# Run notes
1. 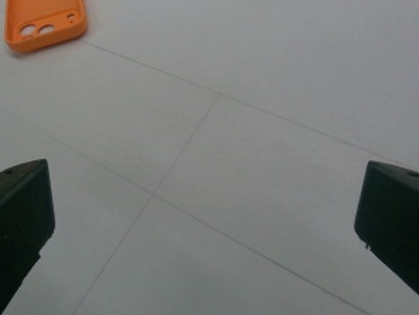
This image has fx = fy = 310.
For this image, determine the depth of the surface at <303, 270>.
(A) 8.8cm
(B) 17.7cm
(B)
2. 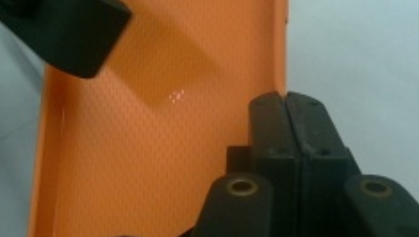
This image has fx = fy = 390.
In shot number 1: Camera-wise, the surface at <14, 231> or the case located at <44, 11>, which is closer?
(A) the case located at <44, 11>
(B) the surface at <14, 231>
(B)
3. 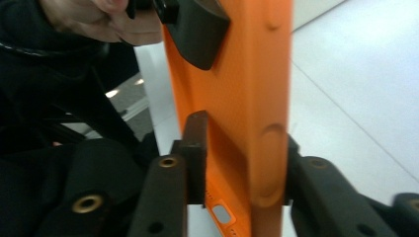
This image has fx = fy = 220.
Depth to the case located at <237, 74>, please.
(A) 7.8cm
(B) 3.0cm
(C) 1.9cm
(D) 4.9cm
(A)
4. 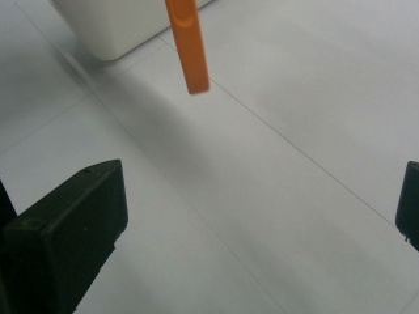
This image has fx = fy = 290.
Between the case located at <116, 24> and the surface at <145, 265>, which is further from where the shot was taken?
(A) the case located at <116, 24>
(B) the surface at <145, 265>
(A)
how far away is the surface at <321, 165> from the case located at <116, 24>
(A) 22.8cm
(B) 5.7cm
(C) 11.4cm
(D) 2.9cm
(A)
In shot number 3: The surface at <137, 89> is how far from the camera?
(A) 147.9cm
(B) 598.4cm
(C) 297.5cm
(A)
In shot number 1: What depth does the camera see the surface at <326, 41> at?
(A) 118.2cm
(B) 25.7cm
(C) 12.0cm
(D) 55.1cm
(B)
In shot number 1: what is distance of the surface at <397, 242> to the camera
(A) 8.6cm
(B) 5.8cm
(A)
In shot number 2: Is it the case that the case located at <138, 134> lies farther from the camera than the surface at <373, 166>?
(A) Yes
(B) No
(B)
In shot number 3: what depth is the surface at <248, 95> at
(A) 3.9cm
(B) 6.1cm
(B)
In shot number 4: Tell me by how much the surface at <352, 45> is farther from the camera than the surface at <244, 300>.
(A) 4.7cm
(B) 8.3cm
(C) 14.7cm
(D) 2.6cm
(B)
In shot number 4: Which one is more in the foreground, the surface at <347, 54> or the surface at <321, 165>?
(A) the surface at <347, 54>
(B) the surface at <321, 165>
(B)
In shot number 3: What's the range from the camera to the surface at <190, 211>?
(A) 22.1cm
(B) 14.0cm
(A)
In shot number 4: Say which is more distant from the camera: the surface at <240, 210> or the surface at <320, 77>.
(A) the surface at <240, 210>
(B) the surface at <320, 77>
(B)
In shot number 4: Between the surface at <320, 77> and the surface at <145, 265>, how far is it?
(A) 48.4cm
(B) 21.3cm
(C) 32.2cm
(B)
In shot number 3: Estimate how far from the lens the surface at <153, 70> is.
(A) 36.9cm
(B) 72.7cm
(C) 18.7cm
(A)
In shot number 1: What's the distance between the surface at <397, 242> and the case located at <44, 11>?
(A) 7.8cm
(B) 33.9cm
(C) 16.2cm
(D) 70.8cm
(B)
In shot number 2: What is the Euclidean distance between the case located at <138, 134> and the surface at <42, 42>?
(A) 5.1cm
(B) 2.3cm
(A)
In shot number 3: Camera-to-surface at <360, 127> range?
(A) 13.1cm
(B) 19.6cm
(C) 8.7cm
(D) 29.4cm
(B)
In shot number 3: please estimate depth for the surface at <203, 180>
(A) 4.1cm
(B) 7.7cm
(B)
